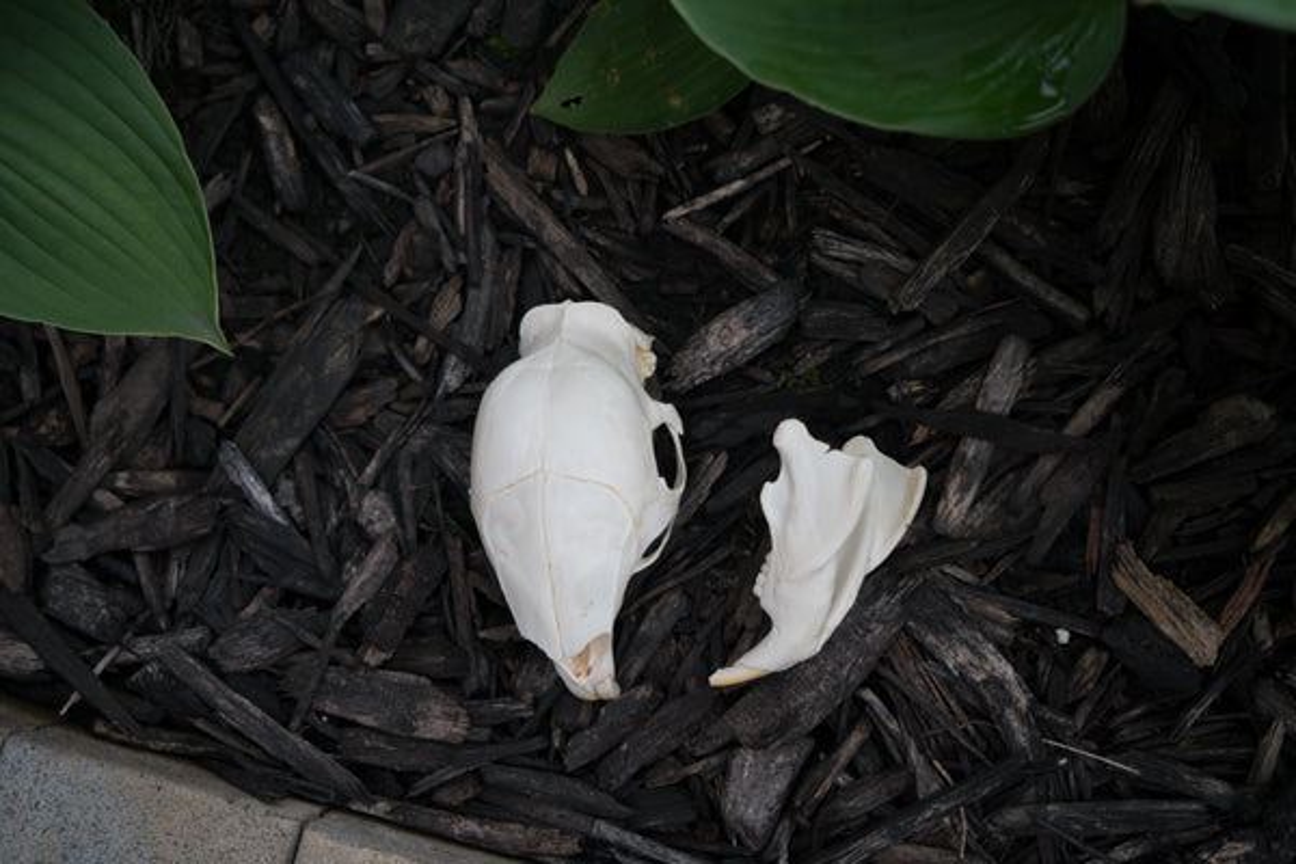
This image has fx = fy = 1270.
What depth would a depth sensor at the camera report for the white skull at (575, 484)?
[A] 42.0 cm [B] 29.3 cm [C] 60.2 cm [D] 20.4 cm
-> [B] 29.3 cm
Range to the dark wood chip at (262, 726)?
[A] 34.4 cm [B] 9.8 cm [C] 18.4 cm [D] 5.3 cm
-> [A] 34.4 cm
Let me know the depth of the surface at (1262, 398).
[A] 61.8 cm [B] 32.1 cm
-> [B] 32.1 cm
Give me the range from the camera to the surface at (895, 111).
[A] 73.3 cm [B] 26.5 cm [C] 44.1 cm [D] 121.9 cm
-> [B] 26.5 cm
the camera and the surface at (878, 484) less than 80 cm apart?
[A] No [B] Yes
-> [B] Yes
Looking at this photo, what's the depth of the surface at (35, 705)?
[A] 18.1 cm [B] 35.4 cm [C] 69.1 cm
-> [B] 35.4 cm
